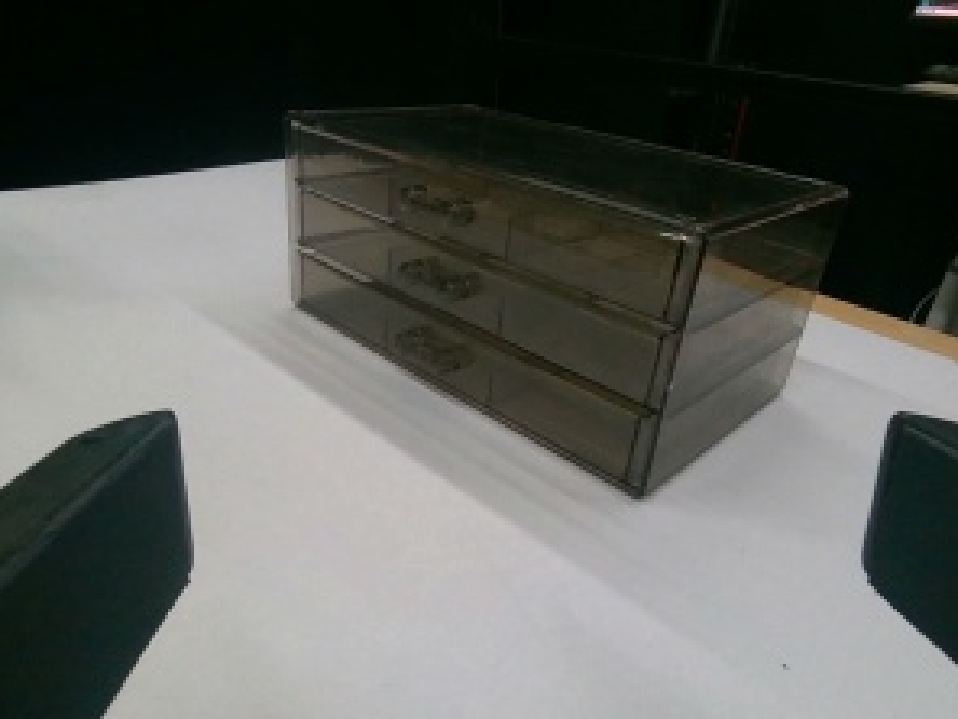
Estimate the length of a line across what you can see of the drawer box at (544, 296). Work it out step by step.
Physical span ~ 26.1 cm
Edge pixels: (293, 242), (796, 351)
Span in the image = sqrt((796 - 293)**2 + (351 - 242)**2) = 515 px
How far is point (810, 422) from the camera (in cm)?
32.8
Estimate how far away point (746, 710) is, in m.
0.188
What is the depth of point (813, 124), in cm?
171.8
